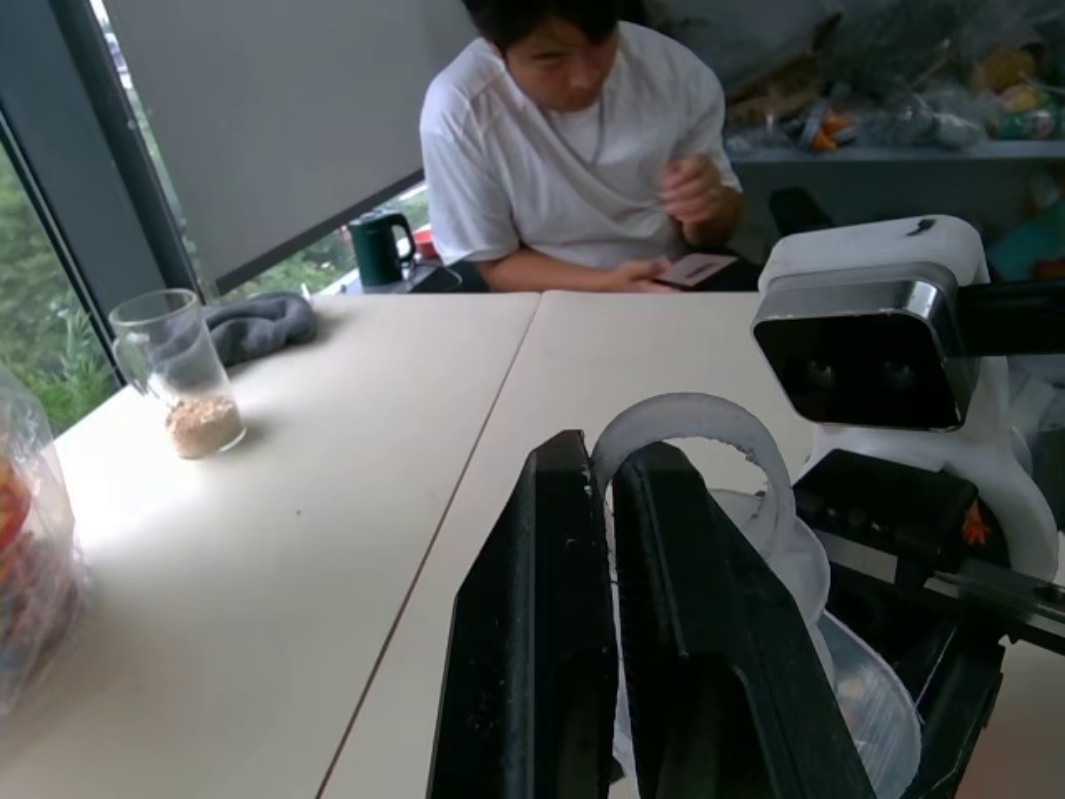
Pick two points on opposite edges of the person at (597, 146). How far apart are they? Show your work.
Real size ≈ 46.4 cm
Endpoints: (421, 146), (724, 146)
Size in the image = 724 - 421 = 303 px
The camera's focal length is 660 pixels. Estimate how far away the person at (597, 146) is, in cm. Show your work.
Distance = focal length * real size / size in the image = 660 * 46.4 / 303 = 101.1 cm
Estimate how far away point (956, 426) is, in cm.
14.3
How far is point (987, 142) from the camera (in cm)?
126.9
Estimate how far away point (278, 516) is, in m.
0.449
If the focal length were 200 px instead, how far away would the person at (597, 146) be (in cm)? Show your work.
Distance = focal length * real size / size in the image = 200 * 46.4 / 303 = 30.6 cm
